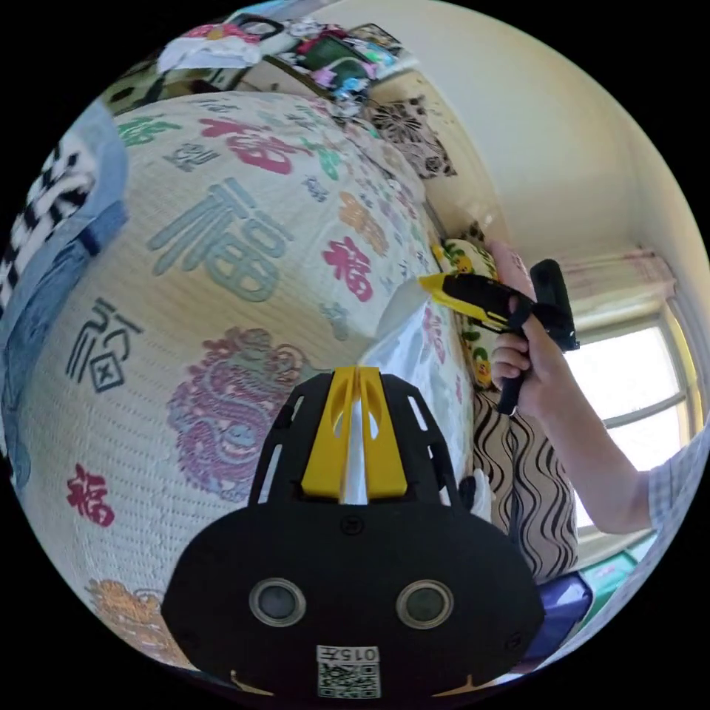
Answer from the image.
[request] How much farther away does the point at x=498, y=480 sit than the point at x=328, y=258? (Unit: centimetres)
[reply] My estimate is 48.1 centimeters.
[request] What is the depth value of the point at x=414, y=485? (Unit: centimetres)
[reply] Around 6.1 centimeters.
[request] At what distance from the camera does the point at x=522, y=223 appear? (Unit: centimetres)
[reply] Somewhere near 118.1 centimeters.
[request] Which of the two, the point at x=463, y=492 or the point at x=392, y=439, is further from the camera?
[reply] Probably the point at x=463, y=492.
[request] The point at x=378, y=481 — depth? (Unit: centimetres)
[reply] That's 6.2 centimeters.
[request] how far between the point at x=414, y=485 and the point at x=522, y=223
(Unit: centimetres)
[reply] Best guess: 212.8 centimeters.
